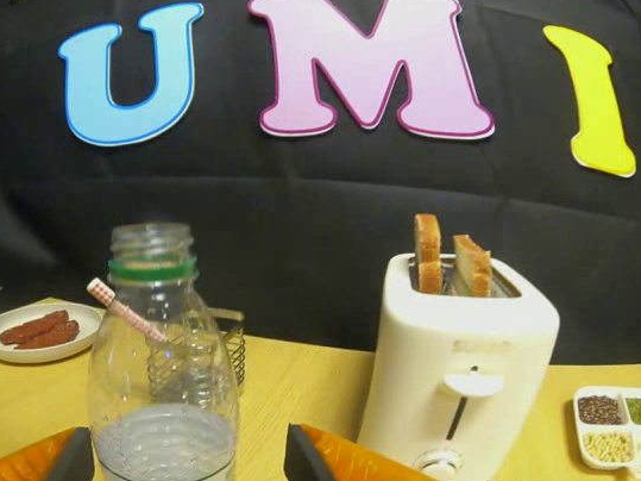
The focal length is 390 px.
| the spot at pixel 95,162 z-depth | 61.9 centimeters |
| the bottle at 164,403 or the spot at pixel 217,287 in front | the bottle at 164,403 |
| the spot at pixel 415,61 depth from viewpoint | 50.5 centimeters |
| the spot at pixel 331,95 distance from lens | 53.7 centimeters |
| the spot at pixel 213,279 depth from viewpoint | 61.5 centimeters |
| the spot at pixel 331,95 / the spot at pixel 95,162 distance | 44.1 centimeters |
